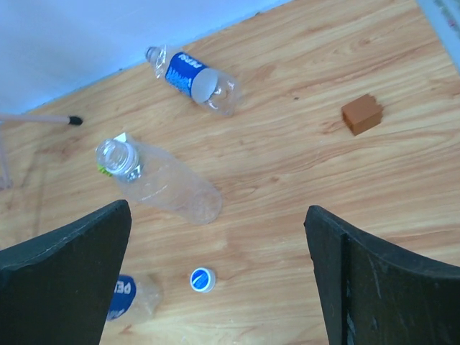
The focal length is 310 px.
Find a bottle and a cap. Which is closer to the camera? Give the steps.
Bottle: at (208, 85), depth ≈ 48.5 cm
Cap: at (203, 276), depth ≈ 39.9 cm
Depths: 39.9 < 48.5
Answer: cap
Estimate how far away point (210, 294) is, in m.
0.402
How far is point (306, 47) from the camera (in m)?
0.502
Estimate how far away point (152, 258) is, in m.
0.455
